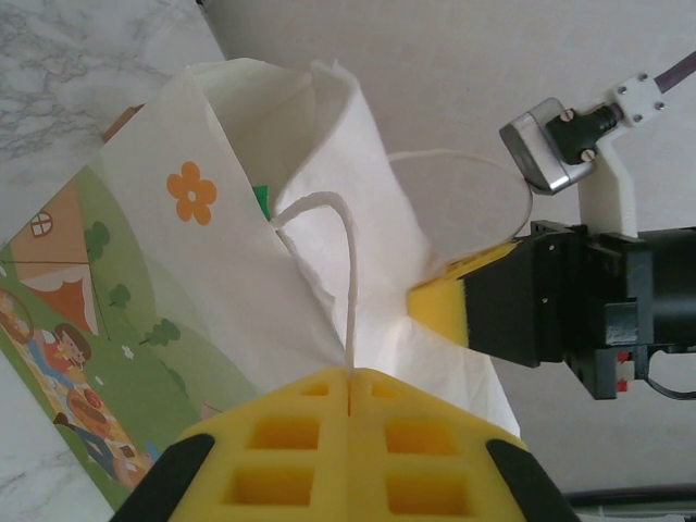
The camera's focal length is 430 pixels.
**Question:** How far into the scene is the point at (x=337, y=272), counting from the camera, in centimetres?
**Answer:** 18.1 cm

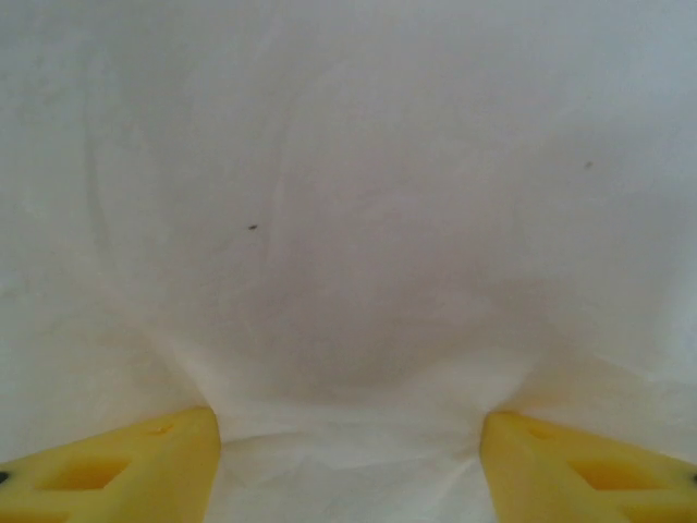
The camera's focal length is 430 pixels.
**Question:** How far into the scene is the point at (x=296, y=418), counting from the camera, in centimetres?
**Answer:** 9.2 cm

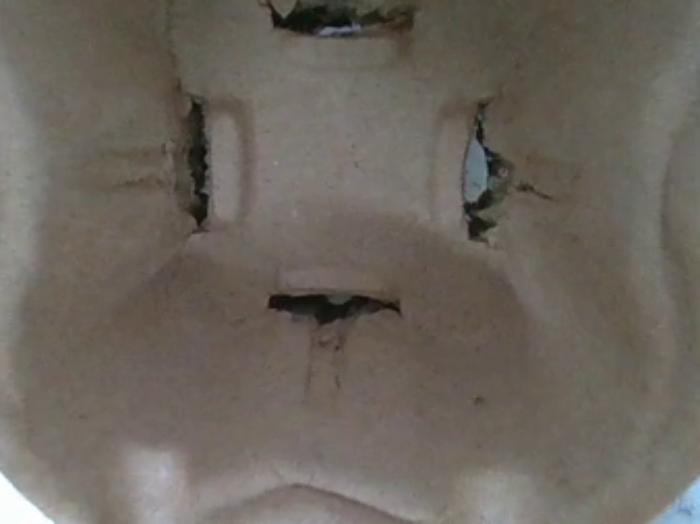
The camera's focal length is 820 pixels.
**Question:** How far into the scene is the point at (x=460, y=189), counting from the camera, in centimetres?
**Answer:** 13.6 cm

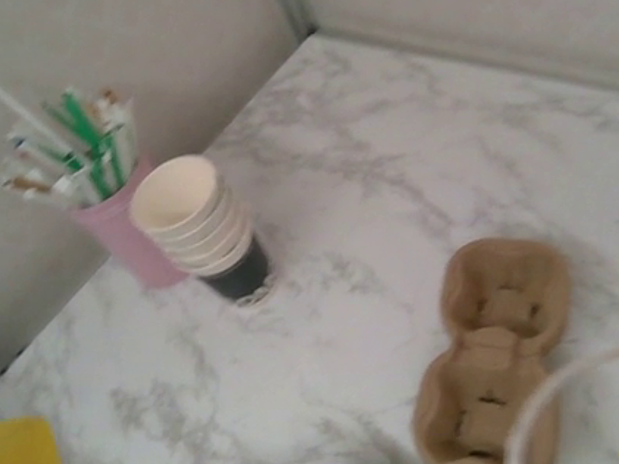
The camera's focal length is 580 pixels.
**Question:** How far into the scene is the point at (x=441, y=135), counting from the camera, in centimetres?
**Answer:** 70.5 cm

